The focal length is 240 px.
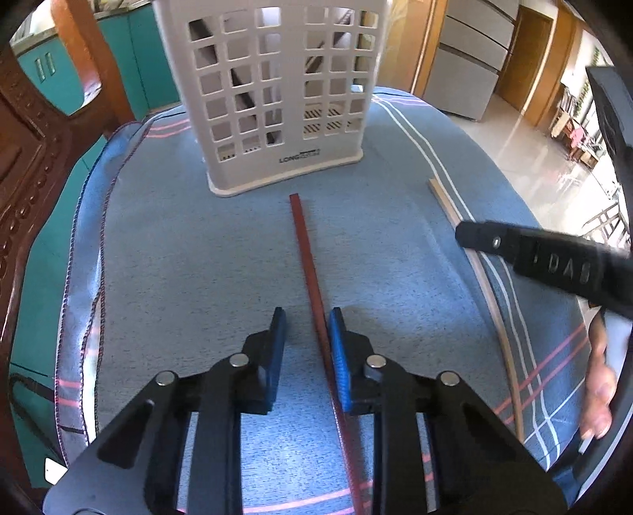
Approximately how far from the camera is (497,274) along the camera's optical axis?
0.14 m

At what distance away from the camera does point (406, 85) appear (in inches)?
29.04

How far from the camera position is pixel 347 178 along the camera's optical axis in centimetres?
18.2

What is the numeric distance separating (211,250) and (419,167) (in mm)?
182

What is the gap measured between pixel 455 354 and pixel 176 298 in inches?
6.54

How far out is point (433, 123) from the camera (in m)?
0.23

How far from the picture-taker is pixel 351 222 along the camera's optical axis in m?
0.16

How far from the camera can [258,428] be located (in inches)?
3.77

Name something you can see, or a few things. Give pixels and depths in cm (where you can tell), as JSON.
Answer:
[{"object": "dark red chopstick", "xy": [313, 277], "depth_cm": 13.9}, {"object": "blue striped cloth", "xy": [178, 246], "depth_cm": 14.6}, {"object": "white slotted utensil basket", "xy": [277, 91], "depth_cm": 12.2}, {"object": "pale chopstick", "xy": [447, 202], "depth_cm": 17.1}, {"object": "carved wooden chair", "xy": [24, 166]}]

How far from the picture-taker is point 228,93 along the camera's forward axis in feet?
0.36

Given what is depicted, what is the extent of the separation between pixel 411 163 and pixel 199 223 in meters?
0.18

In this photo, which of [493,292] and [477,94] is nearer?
[493,292]

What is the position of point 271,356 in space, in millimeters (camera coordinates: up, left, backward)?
(-36, 12, -81)

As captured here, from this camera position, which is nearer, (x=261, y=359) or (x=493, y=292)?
(x=261, y=359)

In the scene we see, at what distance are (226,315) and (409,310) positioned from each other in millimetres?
103

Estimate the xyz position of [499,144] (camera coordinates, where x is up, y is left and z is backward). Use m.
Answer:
(0.817, -1.417, -1.215)

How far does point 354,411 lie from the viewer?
0.07 metres

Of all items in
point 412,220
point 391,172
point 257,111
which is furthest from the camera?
point 391,172
